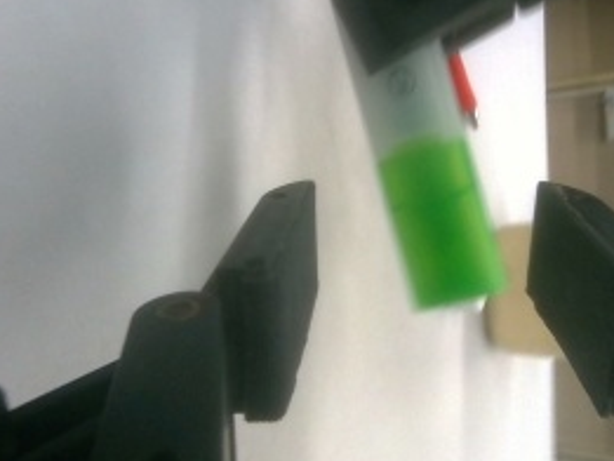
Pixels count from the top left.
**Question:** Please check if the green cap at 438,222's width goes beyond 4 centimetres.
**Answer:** no

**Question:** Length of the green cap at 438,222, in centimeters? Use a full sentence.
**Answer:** Based on the photo, the length of the green cap at 438,222 is estimated at 3.9 centimetres.

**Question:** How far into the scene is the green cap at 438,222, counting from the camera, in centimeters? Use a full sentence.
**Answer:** The scene depth at the green cap at 438,222 is 12.1 centimetres.

